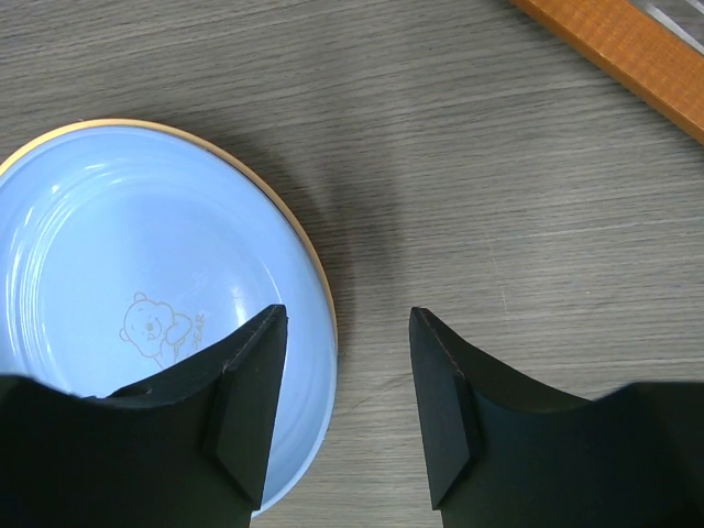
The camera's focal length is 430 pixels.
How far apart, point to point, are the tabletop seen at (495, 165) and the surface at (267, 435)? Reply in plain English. From the tabletop seen at (495, 165) to the surface at (267, 435) it is 5.9 inches.
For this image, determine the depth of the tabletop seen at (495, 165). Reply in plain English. Looking through the camera, the tabletop seen at (495, 165) is about 7.7 inches away.
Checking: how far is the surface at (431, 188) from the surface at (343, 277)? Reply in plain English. The real-world distance between the surface at (431, 188) and the surface at (343, 277) is approximately 2.4 inches.
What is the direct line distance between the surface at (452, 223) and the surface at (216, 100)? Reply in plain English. The surface at (216, 100) lies at a distance from the surface at (452, 223) of about 5.0 inches.
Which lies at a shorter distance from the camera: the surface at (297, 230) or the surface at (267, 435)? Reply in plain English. Between the surface at (297, 230) and the surface at (267, 435), the one closer to the camera is the surface at (267, 435).
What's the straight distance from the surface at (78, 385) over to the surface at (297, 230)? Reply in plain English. The segment joining the surface at (78, 385) and the surface at (297, 230) has a length of 6.3 inches.
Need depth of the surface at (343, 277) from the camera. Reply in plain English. The surface at (343, 277) sits 8.5 inches from the camera.
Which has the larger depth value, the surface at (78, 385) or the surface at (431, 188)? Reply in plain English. Comparing the surface at (431, 188) and the surface at (78, 385), the more distant object is the surface at (78, 385).
